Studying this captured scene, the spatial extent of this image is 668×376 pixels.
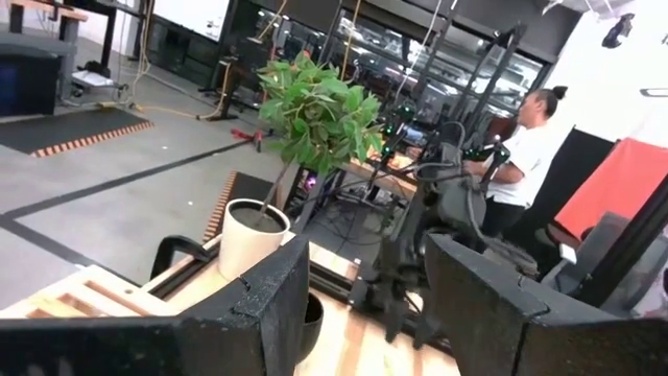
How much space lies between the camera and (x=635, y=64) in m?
4.136

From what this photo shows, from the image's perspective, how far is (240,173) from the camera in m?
3.410

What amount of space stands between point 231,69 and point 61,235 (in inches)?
142.28

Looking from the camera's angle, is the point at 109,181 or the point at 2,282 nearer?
the point at 2,282

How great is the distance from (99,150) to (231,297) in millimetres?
3235

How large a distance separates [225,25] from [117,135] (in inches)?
99.41

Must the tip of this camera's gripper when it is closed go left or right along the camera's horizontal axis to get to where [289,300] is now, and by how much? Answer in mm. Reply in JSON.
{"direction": "left", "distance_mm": 21}

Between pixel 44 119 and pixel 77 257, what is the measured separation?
1835 mm

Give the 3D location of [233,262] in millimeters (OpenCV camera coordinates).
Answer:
(-203, 139, 658)

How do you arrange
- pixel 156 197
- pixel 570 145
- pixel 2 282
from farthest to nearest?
pixel 570 145, pixel 156 197, pixel 2 282

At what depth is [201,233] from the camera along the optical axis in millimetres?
2262

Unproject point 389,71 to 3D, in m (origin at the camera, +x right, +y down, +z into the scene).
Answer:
(0.746, -1.702, 4.790)

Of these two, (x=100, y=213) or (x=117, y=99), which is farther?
(x=117, y=99)

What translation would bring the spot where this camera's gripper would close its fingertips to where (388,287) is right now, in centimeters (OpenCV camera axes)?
(10.3, 19.2, 63.1)

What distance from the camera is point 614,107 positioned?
13.876ft

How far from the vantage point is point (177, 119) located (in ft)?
13.486

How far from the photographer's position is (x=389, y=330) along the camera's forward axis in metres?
0.747

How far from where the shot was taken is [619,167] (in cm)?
334.0

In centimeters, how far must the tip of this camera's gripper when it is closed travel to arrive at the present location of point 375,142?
51.7

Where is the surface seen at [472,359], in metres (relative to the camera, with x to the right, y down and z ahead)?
(0.031, 0.039, 0.077)

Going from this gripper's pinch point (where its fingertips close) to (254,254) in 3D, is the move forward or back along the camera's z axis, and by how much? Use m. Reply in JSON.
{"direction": "forward", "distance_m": 0.542}

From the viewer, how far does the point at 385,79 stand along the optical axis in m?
4.808

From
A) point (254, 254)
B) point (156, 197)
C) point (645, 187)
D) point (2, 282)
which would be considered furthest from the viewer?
point (645, 187)

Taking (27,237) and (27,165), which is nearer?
(27,237)

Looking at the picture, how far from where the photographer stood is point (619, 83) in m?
4.218

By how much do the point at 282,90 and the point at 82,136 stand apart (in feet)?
9.878

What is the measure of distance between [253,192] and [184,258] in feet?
8.054
